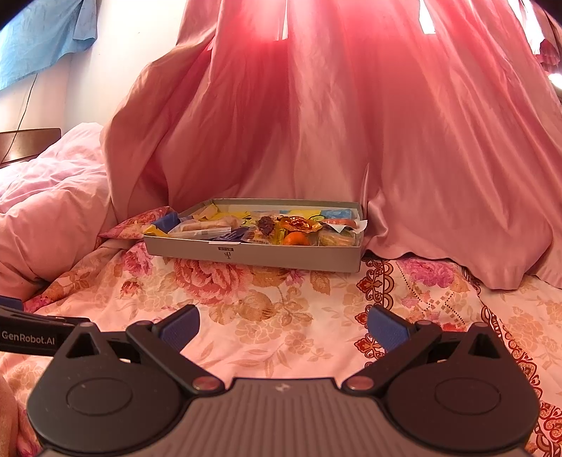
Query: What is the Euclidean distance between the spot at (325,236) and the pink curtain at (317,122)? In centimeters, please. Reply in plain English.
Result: roughly 30.9cm
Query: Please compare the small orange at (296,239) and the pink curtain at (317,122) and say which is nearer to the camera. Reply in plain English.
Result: Going with the small orange.
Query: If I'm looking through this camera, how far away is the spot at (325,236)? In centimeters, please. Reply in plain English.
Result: 34.0cm.
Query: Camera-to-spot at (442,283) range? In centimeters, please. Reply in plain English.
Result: Somewhere near 30.1cm.
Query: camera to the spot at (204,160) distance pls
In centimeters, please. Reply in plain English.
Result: The depth is 61.6cm.
